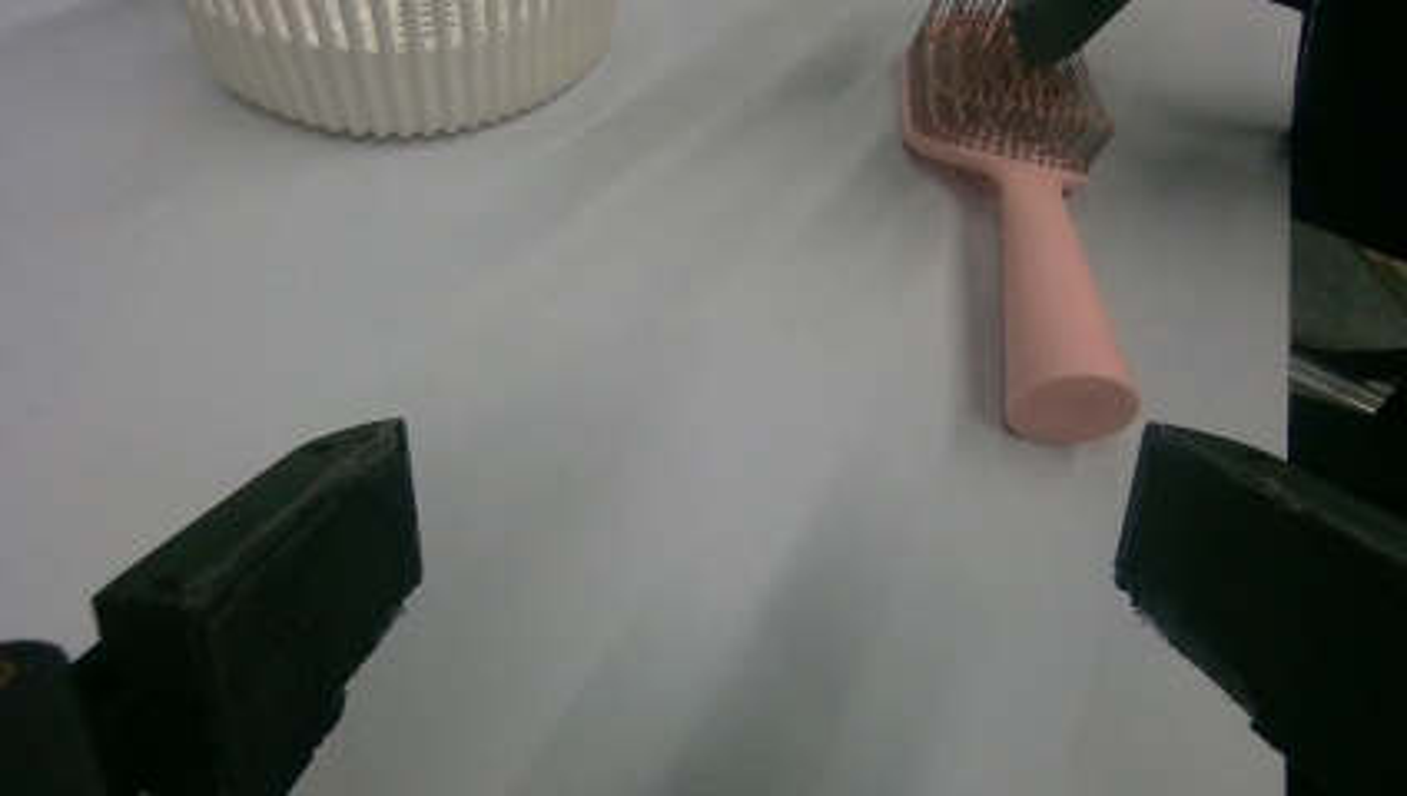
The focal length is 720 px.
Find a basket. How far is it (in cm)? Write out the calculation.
Location: (363, 67)
Endpoints: (214, 67), (589, 67)
Span in pixels = 589 - 214 = 375 px
True span ≈ 11.7 cm
Distance = focal length * true span / span in pixels = 720 * 11.7 / 375 = 22.5 cm
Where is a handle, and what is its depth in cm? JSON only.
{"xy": [1073, 393], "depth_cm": 17.5}
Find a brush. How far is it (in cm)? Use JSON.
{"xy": [1003, 117], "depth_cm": 25.3}
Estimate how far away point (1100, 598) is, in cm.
16.9
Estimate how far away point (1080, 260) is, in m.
0.21
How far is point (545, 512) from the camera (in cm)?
16.1
